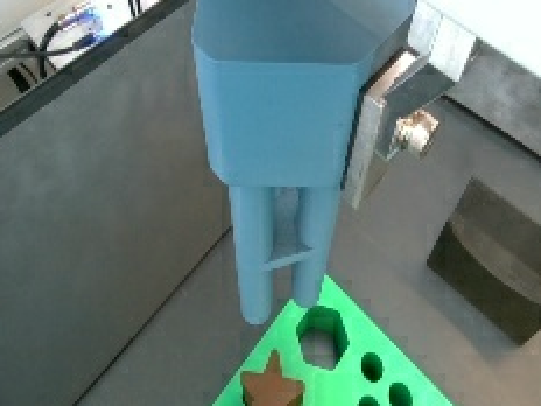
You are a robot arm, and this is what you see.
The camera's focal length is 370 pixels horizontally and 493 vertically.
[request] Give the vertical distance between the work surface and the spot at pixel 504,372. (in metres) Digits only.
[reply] 0.000
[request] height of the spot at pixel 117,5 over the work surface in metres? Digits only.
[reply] 0.089
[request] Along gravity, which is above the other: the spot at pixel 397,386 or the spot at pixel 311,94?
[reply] spot at pixel 311,94
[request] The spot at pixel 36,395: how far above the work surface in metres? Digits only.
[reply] 0.029
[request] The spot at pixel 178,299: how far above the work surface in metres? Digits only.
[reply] 0.000
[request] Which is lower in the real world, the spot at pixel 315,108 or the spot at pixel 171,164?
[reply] spot at pixel 171,164
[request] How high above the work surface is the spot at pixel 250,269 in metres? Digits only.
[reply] 0.238
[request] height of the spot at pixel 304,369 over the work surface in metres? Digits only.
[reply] 0.050
